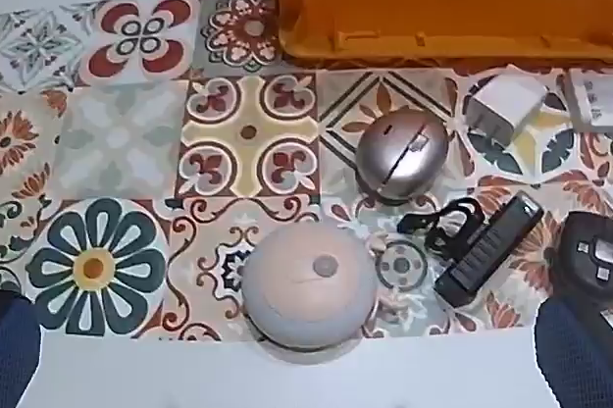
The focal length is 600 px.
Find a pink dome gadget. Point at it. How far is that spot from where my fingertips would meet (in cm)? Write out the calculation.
Where the fingertips would meet: at (286, 282), depth ≈ 13.1 cm
Pink dome gadget: at (310, 292), depth ≈ 29.7 cm
Ahead = object depth − fingertip depth = 29.7 − 13.1 = 16.6 cm
Right of the fingertips ≈ 1.2 cm
Down from the fingertips ≈ 5.0 cm
Total distance = √(ahead² + right² + down²) = √(16.6² + 1.2² + 5.0²) = 17.4 cm
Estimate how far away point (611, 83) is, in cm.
39.4
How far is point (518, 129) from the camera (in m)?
0.373
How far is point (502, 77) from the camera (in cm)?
38.7
